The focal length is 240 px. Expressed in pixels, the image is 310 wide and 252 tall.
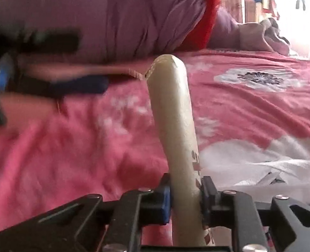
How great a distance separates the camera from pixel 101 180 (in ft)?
0.811

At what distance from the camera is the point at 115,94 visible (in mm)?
468

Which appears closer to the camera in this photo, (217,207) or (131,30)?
(217,207)

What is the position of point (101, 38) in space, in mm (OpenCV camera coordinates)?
(-176, -277, 711)

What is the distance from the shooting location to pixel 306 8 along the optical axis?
2412mm

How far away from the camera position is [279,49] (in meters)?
0.941

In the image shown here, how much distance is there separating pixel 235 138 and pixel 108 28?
0.576 meters

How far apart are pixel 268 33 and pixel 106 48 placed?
28.70 inches

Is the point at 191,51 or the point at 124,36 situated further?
the point at 191,51

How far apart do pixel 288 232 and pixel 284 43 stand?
3.736 ft

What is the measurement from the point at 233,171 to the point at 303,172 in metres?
0.079

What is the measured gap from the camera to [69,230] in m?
0.065

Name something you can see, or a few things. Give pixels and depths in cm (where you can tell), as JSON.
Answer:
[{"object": "pink flowered blanket", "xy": [295, 111]}, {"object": "beige tube", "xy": [176, 118], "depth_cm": 11.8}]

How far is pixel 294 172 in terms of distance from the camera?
0.715 ft

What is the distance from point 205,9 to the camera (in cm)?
78.6

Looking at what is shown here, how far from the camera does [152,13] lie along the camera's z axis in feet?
2.365

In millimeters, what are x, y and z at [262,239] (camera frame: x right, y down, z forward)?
(30, 33, 58)

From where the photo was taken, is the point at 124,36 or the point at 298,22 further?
the point at 298,22
